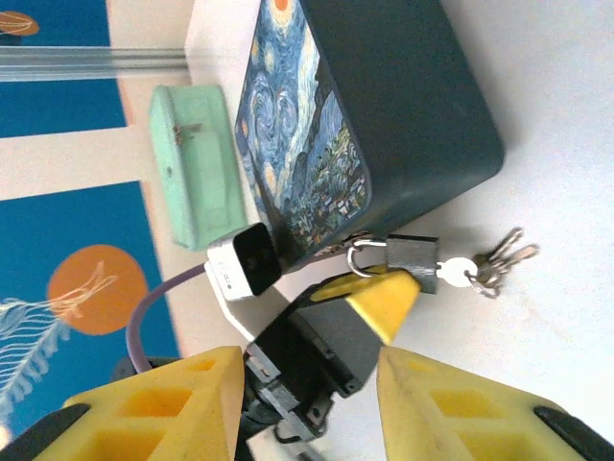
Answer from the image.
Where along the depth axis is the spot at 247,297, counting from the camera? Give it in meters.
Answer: 0.23 m
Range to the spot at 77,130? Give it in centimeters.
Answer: 70 cm
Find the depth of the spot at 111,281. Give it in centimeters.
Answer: 69 cm
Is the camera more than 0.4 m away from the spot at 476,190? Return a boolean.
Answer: false
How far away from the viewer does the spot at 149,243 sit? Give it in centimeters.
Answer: 73 cm
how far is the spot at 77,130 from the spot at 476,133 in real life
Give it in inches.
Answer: 29 in
